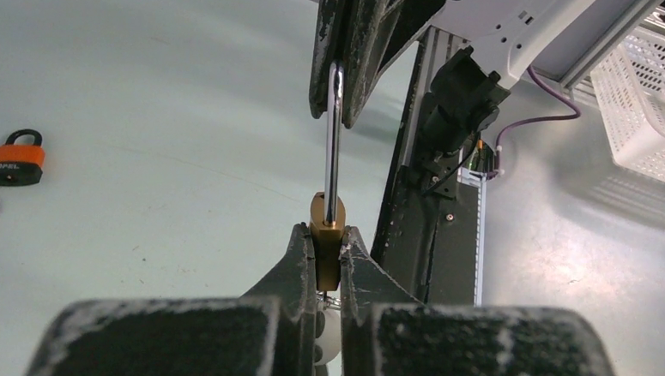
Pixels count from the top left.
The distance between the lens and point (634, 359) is 0.44 metres.
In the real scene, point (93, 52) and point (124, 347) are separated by 0.61 metres, point to point.
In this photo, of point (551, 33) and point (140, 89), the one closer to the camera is point (551, 33).
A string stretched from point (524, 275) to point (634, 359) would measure 0.16 metres.
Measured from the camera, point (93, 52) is 0.51 metres away.
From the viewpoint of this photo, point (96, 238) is 0.38 metres away.
